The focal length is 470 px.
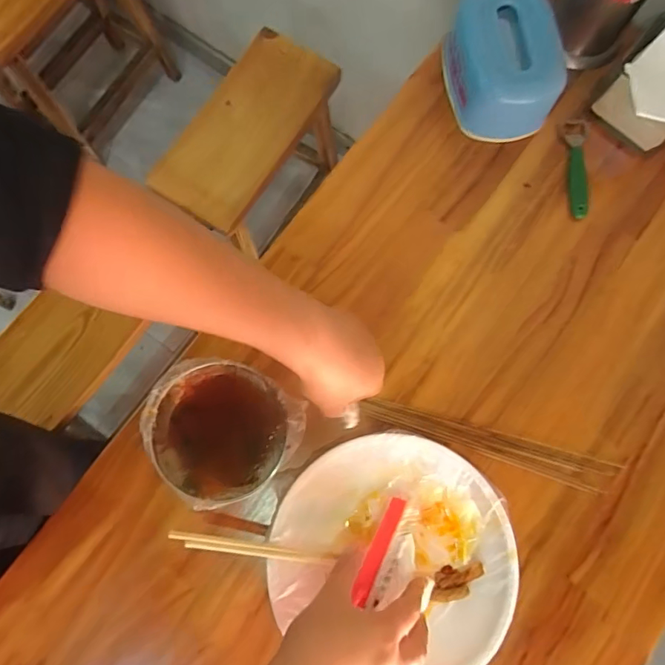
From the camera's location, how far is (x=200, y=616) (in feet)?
1.61

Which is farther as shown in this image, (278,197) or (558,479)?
(278,197)

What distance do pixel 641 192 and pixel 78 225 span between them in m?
0.65

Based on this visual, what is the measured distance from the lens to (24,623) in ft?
1.63

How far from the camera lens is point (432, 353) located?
0.56 m

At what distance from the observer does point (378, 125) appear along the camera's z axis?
0.61 m

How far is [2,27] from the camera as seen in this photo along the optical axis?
1022 mm

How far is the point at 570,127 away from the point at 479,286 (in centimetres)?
25.8

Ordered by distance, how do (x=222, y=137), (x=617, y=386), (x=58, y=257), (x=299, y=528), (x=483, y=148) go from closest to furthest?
(x=58, y=257)
(x=299, y=528)
(x=617, y=386)
(x=483, y=148)
(x=222, y=137)

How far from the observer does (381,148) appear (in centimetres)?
60.5

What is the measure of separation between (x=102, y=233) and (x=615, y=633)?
622 mm

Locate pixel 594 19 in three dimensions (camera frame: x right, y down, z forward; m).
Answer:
(0.335, -0.400, 0.603)

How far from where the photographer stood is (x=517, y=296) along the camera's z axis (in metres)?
0.57

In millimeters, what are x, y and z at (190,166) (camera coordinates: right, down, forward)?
(-287, -334, 951)

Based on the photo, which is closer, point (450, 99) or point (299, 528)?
point (299, 528)

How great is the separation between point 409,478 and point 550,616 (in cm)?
21.2

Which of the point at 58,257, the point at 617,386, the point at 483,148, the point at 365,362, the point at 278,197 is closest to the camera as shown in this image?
the point at 58,257

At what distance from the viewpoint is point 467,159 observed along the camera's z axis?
61.1 cm

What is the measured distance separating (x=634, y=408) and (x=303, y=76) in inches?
33.07

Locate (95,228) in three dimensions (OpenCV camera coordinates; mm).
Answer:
(-149, -66, 297)

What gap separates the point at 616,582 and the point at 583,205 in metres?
0.44

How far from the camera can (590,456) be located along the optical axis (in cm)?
53.6
